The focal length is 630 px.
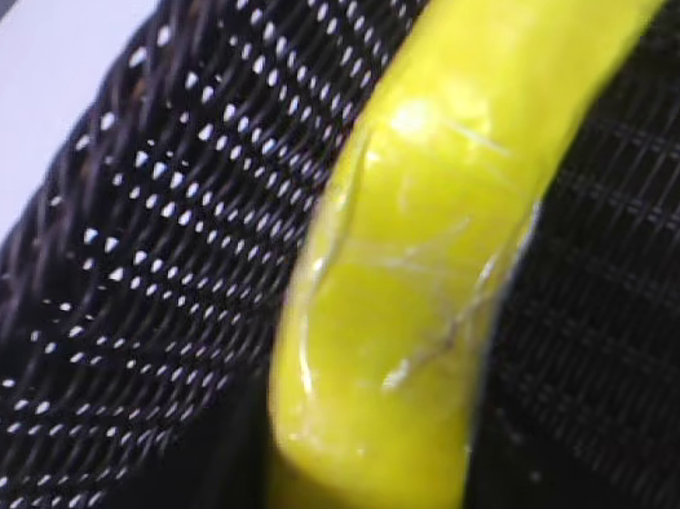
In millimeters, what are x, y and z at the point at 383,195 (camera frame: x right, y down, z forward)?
(6, -8, 86)

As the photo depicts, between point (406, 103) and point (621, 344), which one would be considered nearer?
point (406, 103)

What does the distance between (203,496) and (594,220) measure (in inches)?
6.42

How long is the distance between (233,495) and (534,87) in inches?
2.75

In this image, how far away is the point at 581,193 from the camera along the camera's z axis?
204 mm

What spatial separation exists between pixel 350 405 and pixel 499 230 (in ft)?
0.102

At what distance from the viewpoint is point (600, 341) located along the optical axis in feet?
0.641

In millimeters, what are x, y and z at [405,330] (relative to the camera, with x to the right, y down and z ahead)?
(9, 10, 85)

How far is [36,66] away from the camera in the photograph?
0.293 metres

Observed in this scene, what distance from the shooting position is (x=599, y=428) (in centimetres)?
19.1

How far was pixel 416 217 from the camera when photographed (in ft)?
0.281

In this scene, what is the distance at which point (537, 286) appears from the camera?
8.03 inches

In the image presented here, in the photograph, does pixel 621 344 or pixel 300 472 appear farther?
pixel 621 344

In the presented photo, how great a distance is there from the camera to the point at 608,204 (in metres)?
0.201

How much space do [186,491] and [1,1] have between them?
317 millimetres

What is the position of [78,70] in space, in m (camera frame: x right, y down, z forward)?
(-0.115, -0.081, 0.284)

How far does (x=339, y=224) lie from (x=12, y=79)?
268mm

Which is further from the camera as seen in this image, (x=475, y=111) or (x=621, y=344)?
(x=621, y=344)

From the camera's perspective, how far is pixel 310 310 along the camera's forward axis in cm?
8.6

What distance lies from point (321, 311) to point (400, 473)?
0.023 meters

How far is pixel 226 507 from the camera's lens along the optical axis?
84 mm
